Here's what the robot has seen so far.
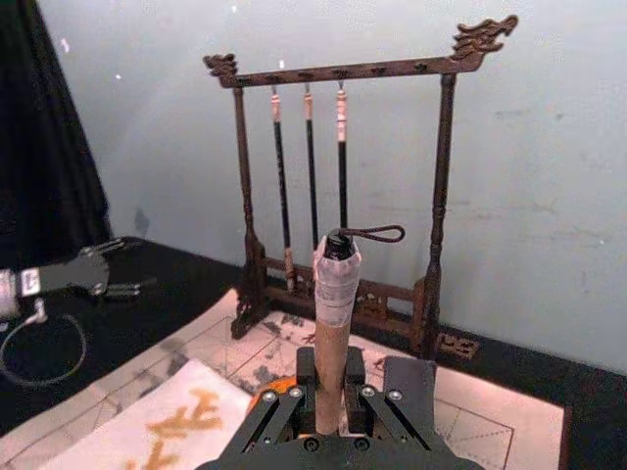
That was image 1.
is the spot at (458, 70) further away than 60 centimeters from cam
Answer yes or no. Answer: no
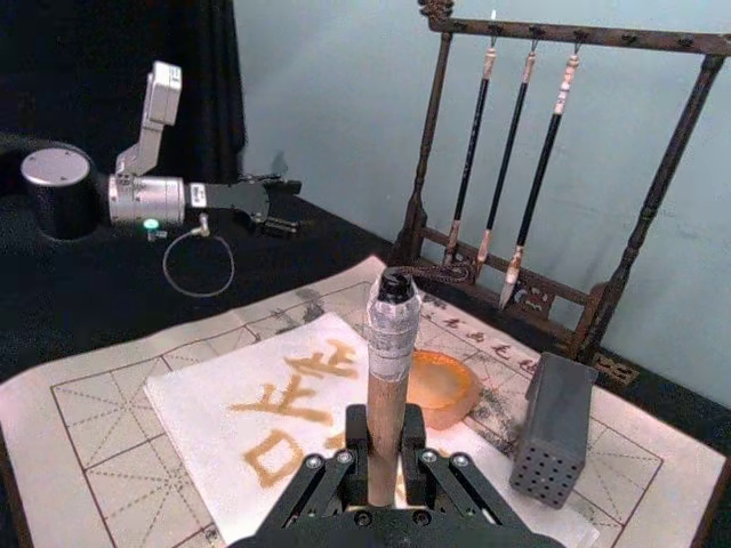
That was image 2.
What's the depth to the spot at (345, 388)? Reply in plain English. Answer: About 45.4 centimeters.
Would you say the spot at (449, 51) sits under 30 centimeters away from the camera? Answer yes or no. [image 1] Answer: no
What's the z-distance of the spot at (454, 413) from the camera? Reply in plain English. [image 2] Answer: That's 42.2 centimeters.
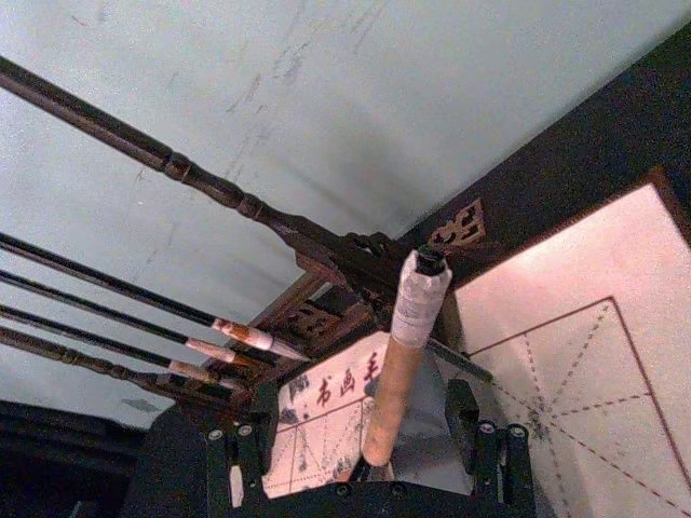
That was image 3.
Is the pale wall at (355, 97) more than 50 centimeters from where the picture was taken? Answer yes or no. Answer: no
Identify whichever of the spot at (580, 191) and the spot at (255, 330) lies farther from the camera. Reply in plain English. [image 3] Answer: The spot at (255, 330) is further away.
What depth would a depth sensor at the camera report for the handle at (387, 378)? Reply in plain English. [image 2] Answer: Around 12.9 centimeters.
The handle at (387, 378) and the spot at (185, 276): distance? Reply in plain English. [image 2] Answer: My estimate is 56.6 centimeters.
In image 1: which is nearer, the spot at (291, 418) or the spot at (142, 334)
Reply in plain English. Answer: That would be the spot at (291, 418).
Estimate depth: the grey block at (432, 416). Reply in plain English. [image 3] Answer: Maybe 19.7 centimeters.
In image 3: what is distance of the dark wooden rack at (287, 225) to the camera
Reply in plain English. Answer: 23.3 centimeters.
